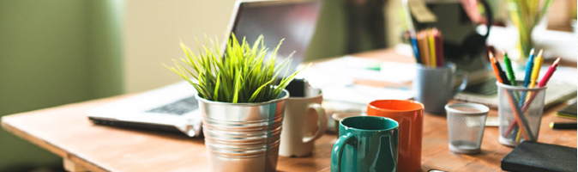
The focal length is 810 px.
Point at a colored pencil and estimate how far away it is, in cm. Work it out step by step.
Pixel: (510, 99)
Endpoints: (490, 52), (528, 139)
Span in the image = √((528 - 490)² + (139 - 52)²) = 95 px
Actual span ≈ 15.1 cm
Depth = focal length × actual span / span in the image = 810 × 15.1 / 95 = 128.7 cm
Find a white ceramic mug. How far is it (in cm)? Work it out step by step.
Pixel: (303, 125)
Endpoints: (291, 156), (315, 91)
Span in the image = √((315 - 291)² + (156 - 91)²) = 69 px
Actual span ≈ 10.6 cm
Depth = focal length × actual span / span in the image = 810 × 10.6 / 69 = 124.4 cm
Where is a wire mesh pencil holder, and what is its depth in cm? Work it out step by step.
Pixel: (520, 113)
Endpoints: (514, 146), (522, 82)
Span in the image = √((522 - 514)² + (146 - 82)²) = 64 px
Actual span ≈ 10.2 cm
Depth = focal length × actual span / span in the image = 810 × 10.2 / 64 = 129.1 cm
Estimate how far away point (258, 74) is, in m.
1.141
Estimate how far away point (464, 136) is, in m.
1.270
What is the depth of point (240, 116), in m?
1.114
